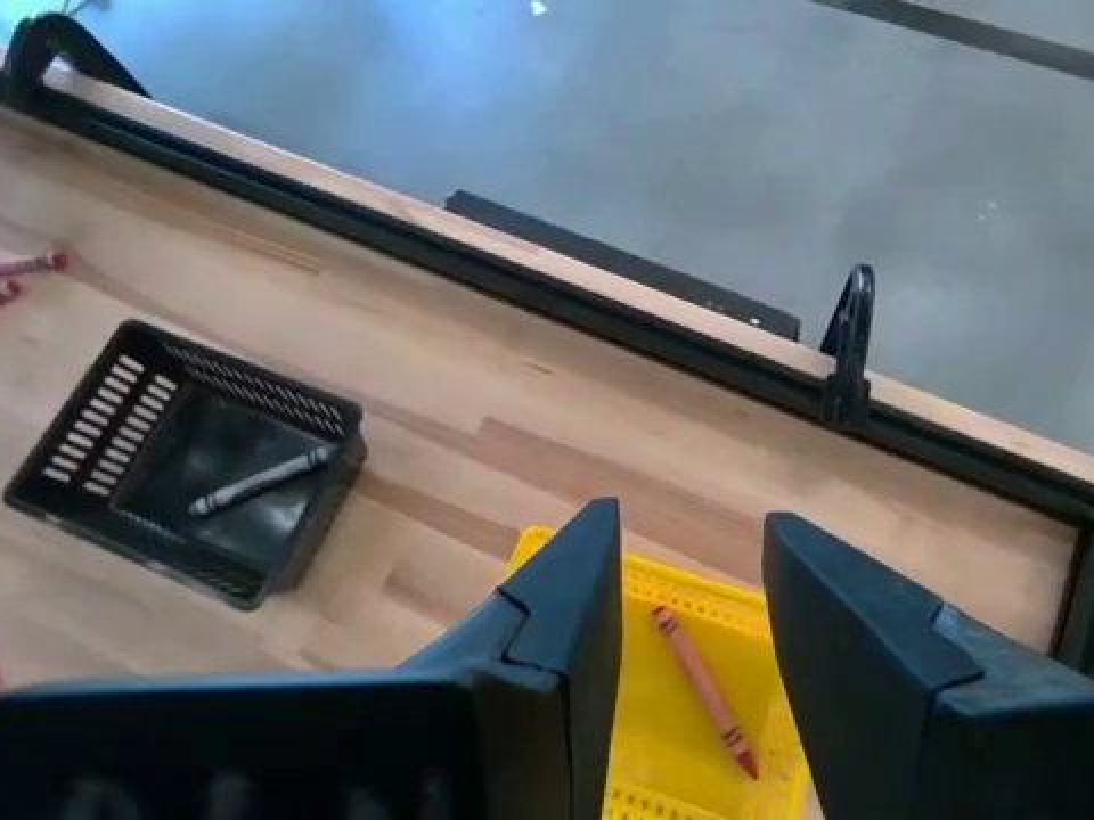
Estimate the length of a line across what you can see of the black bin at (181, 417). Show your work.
Physical span ≈ 15.4 cm
Edges: (67, 403), (329, 520)
Span in pixels = √((329 − 67)² + (520 − 403)²) = 287 px
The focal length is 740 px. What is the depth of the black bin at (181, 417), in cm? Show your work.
Distance from the camera = focal length × physical span ÷ span in pixels = 740 × 15.4 ÷ 287 = 39.7 cm
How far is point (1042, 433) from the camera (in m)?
1.284
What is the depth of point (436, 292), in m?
0.464
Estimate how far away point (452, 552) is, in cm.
40.6
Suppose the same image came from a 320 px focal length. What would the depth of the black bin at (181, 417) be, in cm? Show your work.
Distance from the camera = focal length × physical span ÷ span in pixels = 320 × 15.4 ÷ 287 = 17.2 cm
